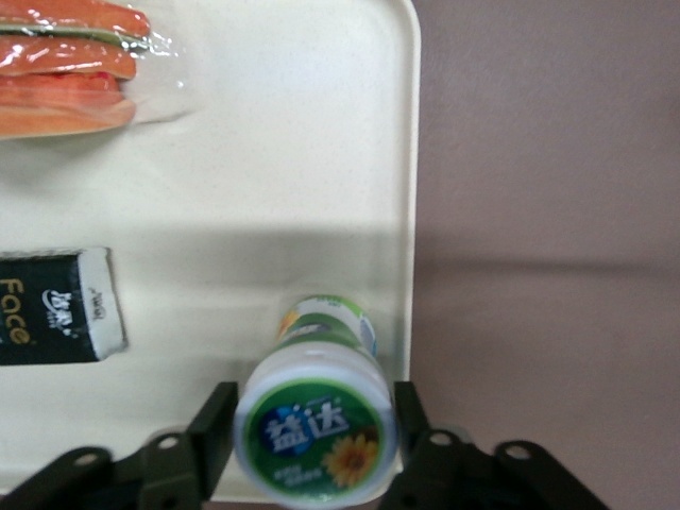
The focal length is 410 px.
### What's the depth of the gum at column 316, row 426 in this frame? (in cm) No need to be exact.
about 13 cm

